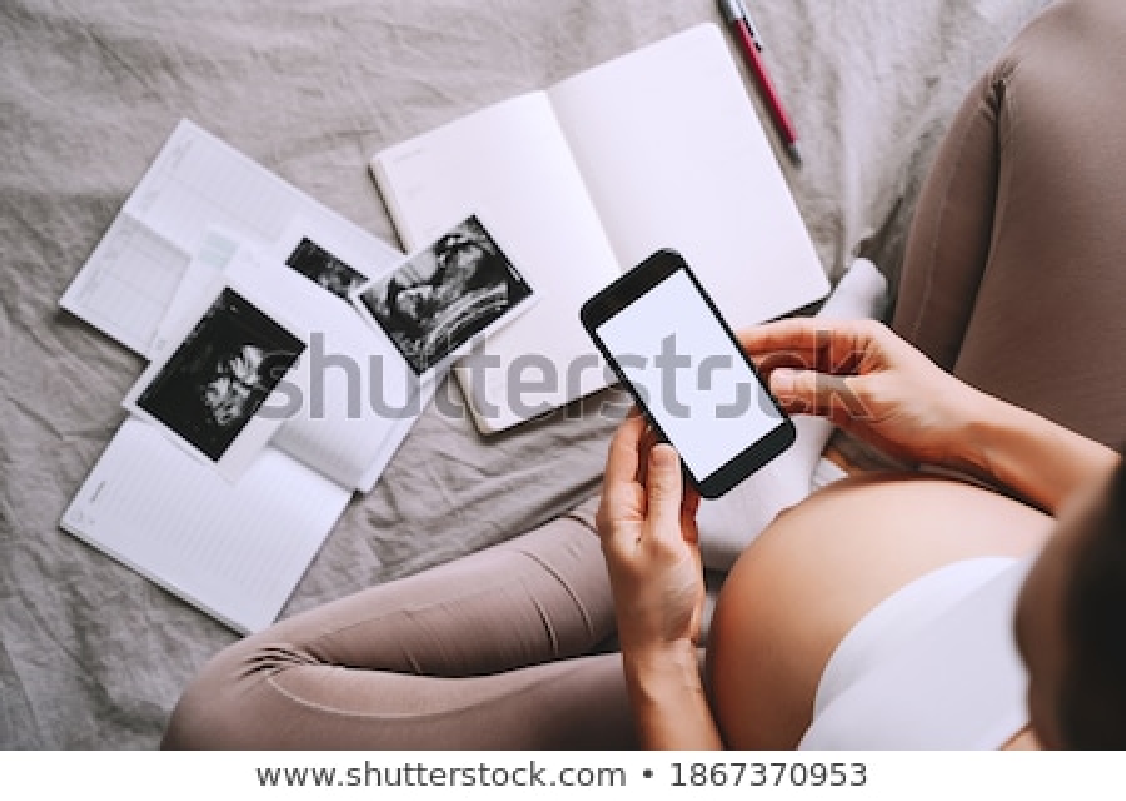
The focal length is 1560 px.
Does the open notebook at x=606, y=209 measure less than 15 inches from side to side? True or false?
True
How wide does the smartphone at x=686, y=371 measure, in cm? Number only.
6.9
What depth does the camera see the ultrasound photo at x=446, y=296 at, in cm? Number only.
104.1
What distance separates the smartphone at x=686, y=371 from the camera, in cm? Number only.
92.3
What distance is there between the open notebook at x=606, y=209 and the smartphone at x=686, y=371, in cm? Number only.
18.0
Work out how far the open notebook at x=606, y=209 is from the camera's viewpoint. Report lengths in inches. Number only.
41.6
